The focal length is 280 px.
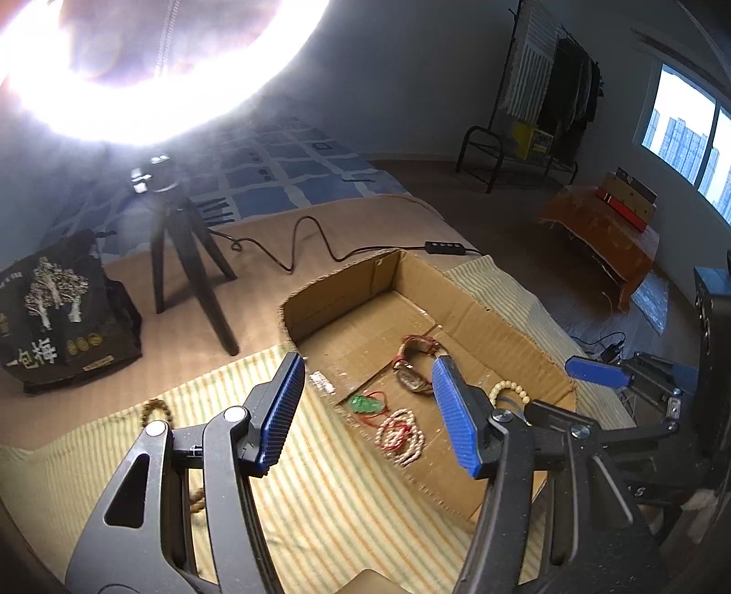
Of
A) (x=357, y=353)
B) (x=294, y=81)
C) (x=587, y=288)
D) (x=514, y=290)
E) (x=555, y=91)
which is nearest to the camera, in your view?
(x=357, y=353)

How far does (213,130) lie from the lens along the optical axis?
0.743 metres

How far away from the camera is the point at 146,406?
189 mm

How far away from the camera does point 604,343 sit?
0.800 metres

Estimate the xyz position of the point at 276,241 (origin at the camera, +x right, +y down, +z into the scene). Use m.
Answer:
(-0.136, -0.072, 0.409)

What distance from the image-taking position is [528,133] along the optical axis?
60.20 inches

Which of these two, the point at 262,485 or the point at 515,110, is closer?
the point at 262,485

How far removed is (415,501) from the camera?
0.182 m

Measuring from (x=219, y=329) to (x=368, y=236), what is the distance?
0.909 ft

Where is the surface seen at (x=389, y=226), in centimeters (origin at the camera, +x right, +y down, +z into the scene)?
(4.0, -10.8, 48.0)

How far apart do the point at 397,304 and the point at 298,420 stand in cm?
17.5

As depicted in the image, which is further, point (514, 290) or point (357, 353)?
point (514, 290)

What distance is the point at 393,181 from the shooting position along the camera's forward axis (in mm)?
655

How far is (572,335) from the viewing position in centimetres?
81.8

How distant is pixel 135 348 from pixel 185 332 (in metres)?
0.066

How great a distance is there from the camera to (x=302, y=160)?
28.13 inches

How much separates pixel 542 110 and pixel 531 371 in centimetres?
229.0
